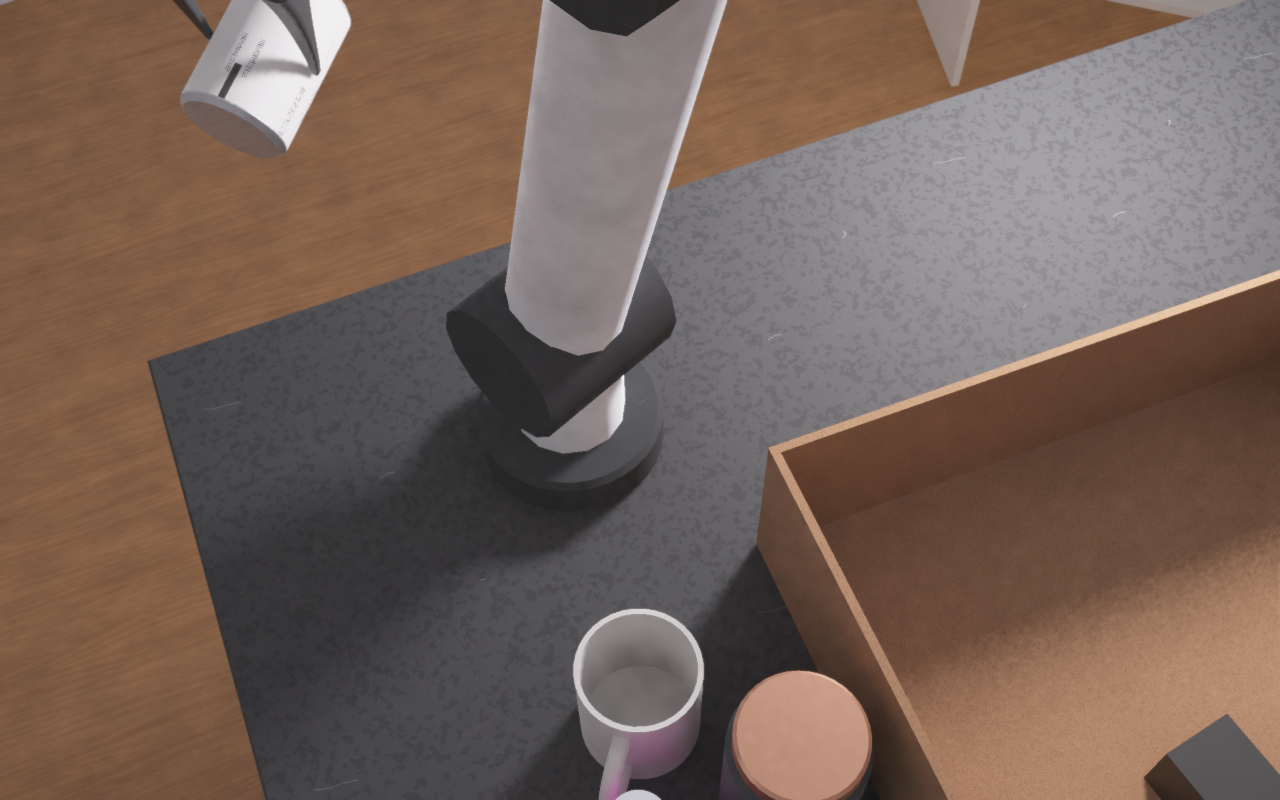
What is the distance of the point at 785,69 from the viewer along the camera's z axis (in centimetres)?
242.8

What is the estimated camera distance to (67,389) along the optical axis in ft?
6.833

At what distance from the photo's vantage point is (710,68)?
243.2 cm

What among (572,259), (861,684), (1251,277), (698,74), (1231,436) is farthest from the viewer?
(1251,277)

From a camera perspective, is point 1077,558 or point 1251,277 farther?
point 1251,277

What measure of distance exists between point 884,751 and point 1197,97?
62.5 centimetres

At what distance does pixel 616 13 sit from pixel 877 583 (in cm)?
48.8

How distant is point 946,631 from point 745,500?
0.496 ft

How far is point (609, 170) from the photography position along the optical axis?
0.597m

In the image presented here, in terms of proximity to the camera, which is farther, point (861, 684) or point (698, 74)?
point (861, 684)

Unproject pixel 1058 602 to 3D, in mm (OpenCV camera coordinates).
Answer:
(259, 125, 849)

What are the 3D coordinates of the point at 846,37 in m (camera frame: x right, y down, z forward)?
(0.372, -0.653, 2.470)

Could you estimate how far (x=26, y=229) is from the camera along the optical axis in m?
2.254

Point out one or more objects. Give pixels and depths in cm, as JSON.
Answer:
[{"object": "jar", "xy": [797, 742], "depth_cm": 69.1}, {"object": "mug", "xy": [638, 691], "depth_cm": 82.1}]

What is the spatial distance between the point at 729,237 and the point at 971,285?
178 millimetres

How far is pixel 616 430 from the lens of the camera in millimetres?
883

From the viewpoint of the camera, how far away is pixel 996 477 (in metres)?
0.897

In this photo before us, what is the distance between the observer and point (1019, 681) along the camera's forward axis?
82.2 centimetres
